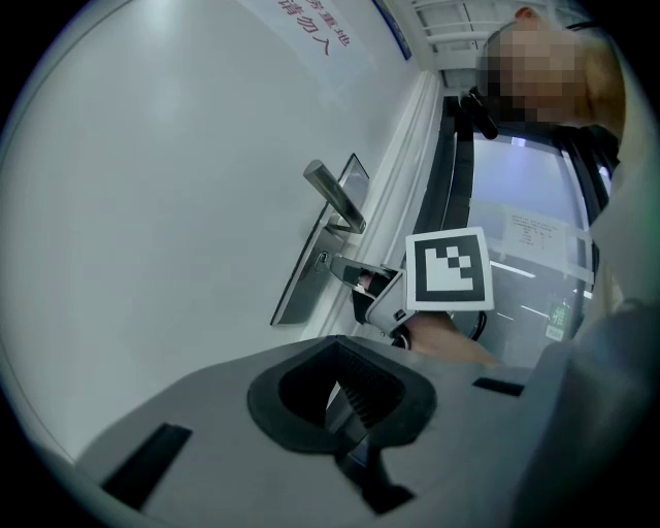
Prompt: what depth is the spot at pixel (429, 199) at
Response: 59.9 cm

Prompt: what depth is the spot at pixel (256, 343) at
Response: 22.6 cm

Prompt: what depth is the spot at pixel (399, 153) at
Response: 33.4 cm

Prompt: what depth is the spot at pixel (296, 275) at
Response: 24.5 cm

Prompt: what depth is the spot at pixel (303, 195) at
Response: 22.0 cm

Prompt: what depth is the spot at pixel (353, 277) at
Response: 18.0 cm

